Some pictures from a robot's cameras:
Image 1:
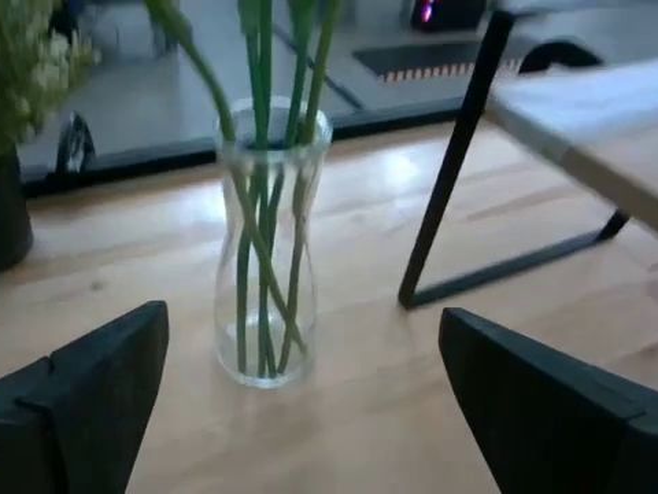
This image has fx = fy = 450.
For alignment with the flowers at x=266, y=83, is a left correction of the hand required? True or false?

true

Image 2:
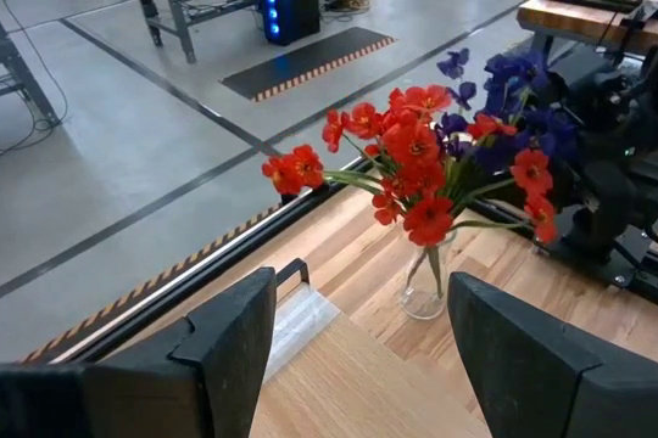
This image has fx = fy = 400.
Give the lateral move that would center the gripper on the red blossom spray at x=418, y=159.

right 5.6 cm

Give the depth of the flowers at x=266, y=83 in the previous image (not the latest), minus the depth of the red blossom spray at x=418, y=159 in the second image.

-12.9 cm

